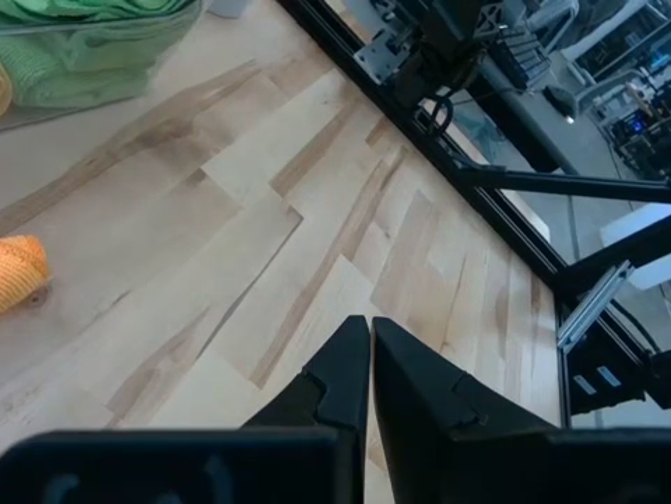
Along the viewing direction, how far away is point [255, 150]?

15.6 inches.

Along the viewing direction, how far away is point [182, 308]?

10.8 inches.

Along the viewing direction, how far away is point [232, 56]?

17.6 inches.

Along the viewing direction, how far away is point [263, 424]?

2.3 inches.

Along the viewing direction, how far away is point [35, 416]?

7.9 inches.

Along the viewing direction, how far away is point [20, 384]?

8.0 inches.

